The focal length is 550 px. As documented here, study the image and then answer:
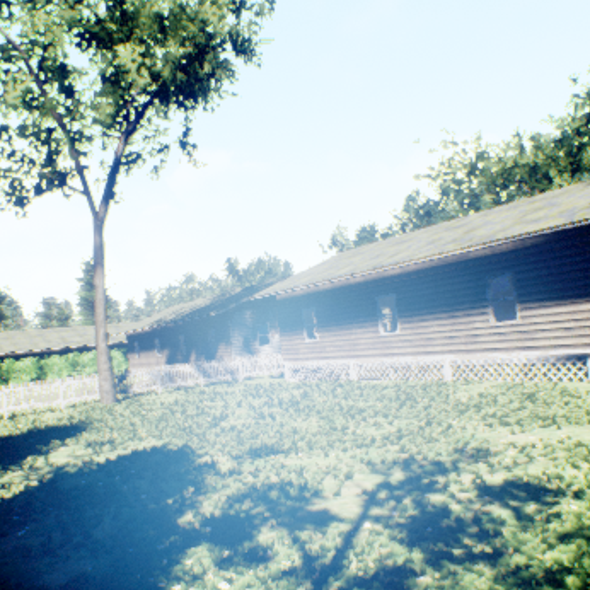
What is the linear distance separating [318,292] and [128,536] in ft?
63.4

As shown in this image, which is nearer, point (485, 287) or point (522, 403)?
point (522, 403)

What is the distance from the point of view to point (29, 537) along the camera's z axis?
21.5 feet

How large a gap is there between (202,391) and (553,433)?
1873cm

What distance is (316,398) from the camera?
18.6 metres

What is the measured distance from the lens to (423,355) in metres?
20.3

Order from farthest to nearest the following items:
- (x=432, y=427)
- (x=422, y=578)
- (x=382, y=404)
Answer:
(x=382, y=404)
(x=432, y=427)
(x=422, y=578)

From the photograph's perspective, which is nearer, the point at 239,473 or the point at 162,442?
the point at 239,473

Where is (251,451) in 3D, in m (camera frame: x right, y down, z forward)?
(-0.89, 3.19, 10.75)

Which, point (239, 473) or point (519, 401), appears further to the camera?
point (519, 401)

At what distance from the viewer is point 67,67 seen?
25.4 metres

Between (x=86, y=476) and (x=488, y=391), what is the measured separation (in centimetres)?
1147

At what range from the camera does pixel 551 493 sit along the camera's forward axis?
679cm

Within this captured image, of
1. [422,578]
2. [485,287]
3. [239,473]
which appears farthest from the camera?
[485,287]

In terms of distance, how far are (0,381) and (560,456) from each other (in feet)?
159

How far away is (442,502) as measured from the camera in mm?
6712

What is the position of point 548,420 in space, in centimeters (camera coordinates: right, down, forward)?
(491, 250, 1070)

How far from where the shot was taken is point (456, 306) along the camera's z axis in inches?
752

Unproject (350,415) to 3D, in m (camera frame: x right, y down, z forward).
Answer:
(1.40, 3.13, 13.81)

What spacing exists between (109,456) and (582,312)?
13.2m

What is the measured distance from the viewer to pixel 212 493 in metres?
7.93

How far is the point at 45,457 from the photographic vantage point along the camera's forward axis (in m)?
12.0

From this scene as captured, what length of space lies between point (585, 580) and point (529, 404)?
9497 mm
